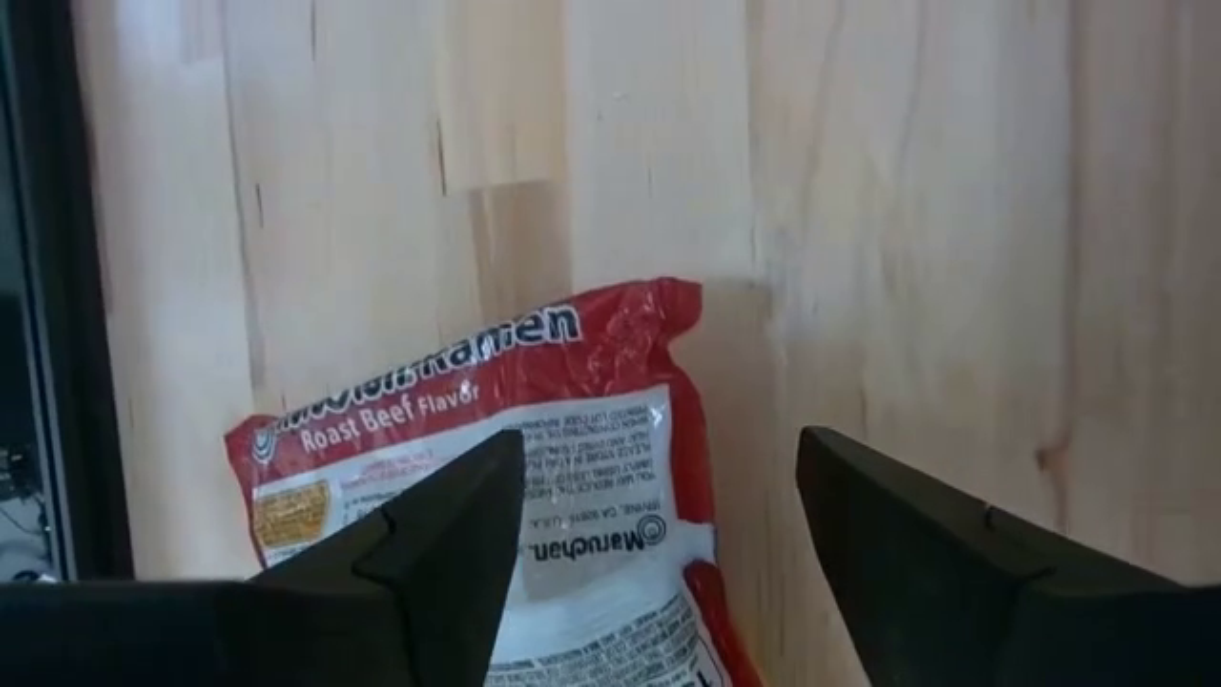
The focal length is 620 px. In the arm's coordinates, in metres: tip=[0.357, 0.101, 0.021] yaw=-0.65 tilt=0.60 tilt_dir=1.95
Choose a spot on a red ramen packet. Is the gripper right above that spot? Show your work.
Red ramen packet: at (596, 487)
Going straight down, the gripper lands at: (675, 455)
Gap right in the image: about -0.014 m
Gap up in the image: about -0.007 m
Image right, in the arm's axes = (cos(yaw), sin(yaw)) = (cos(-0.65), sin(-0.65)) = (0.796, -0.605)
Image up, in the arm's axes = (-sin(yaw), cos(yaw)) = (0.605, 0.796)
Move = gap right * image right + gap up * image up = -0.014 * (0.796, -0.605) + (-0.007) * (0.605, 0.796) = (-0.015, 0.003) m
New position = tip + move = (0.357, 0.101) + (-0.015, 0.003) = (0.342, 0.104) m
Length of the move = sqrt((-0.015)^2 + 0.003^2) = 0.015 m
Lined up (within 0.02 m)? 0.015 < 0.02, so yes
